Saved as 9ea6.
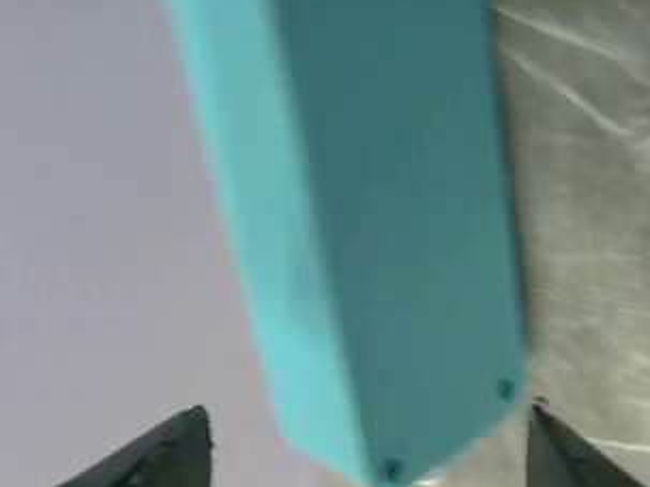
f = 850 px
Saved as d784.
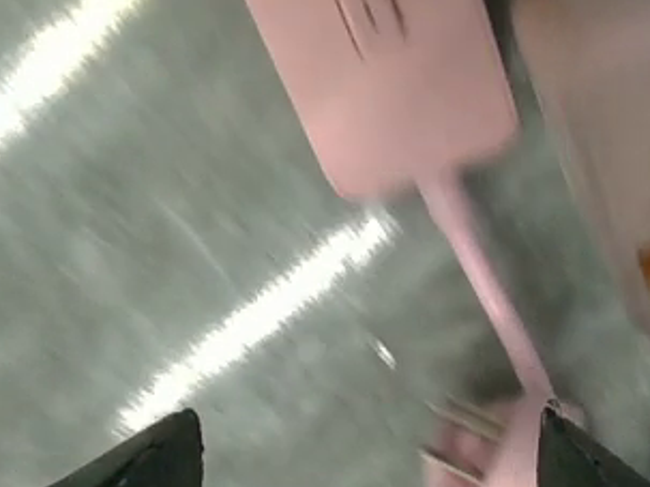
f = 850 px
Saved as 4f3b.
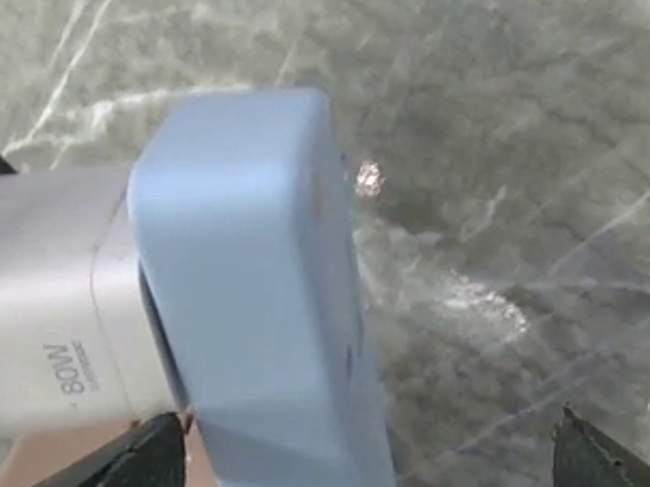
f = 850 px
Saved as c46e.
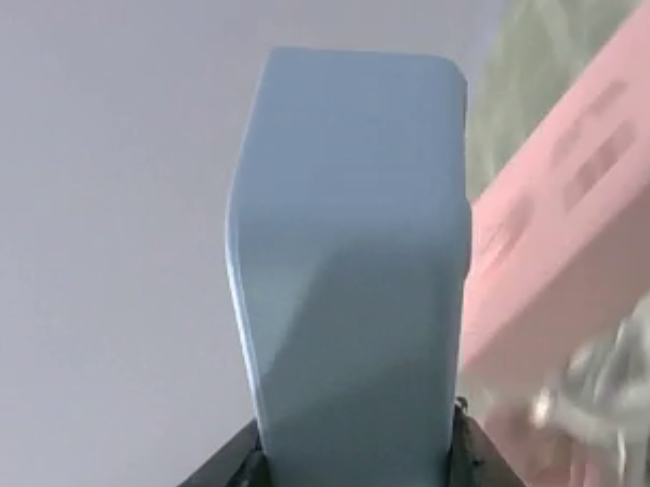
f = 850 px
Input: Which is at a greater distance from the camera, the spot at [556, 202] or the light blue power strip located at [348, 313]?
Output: The spot at [556, 202]
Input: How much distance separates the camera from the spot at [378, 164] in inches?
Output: Around 4.1 inches
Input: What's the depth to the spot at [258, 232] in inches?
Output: Around 3.9 inches
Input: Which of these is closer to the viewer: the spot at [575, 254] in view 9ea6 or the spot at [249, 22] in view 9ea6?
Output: The spot at [249, 22] in view 9ea6
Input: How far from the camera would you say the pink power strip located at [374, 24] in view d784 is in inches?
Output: Around 6.8 inches
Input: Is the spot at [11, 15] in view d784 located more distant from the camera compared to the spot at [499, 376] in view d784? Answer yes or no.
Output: No
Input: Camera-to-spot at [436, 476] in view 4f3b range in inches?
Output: Around 9.5 inches
